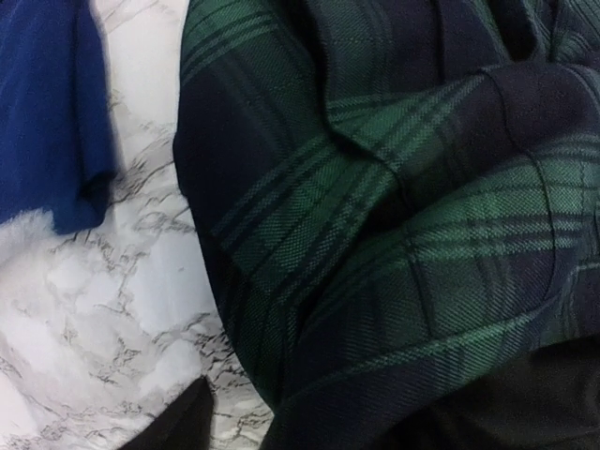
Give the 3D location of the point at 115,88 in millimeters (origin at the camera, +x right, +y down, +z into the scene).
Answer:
(-93, -70, 124)

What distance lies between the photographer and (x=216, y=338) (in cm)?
13.2

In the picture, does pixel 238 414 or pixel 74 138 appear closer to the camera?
pixel 74 138

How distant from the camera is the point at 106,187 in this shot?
0.115 meters

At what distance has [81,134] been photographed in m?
0.103

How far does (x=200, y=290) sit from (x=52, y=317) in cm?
8.5

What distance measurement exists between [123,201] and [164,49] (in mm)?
77

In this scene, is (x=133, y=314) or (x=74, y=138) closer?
(x=74, y=138)

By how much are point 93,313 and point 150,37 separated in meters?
0.139

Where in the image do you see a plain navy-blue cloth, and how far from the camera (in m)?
(47, 112), 0.091 m

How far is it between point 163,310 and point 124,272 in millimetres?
25

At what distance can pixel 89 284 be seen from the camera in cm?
12.4

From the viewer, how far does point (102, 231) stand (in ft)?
0.411

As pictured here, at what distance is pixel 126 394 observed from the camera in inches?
4.98

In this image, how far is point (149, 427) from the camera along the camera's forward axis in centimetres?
6.1

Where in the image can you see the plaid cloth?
[394,216]

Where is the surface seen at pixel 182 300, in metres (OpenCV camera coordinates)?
(-0.055, 0.030, 0.130)

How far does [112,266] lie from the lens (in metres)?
0.126
